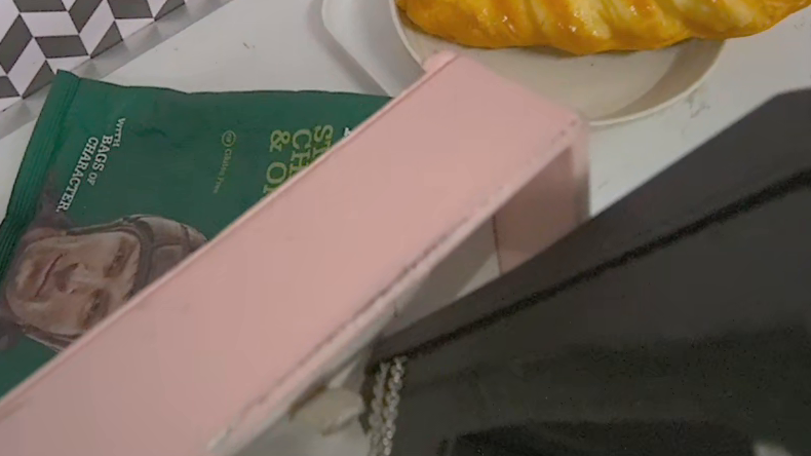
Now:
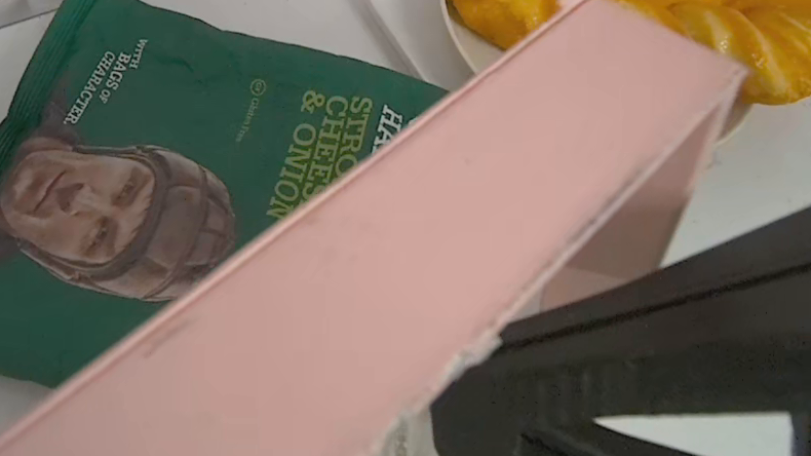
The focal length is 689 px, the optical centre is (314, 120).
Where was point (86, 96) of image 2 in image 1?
[75, 182]
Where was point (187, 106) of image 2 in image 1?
[170, 169]
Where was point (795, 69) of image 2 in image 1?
out of view
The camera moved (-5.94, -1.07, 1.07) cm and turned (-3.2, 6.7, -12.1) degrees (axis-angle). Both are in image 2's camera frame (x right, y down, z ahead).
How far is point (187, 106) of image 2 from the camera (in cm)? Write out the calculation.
Match in image 1: (170, 169)
Lens distortion: small
Without the rotation = (170, 169) rotated by (3.2, -6.7, 12.1) degrees = (81, 91)
Disparity in x = 81 - 187 = -106 px
Pixels from centre = 81 - 314 = -233 px
Depth = (focal length * move right - pixels from centre * move ahead) / disparity = (689 * (-5.94) - (-233) * 1.07) / (-106) = (-4092.66 - (-249.31)) / (-106) = -3843.35 / (-106) = 36.3 cm
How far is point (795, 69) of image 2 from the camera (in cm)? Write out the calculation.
Match in image 1: out of view, so can't triangulate
Depth: about 37.0 cm
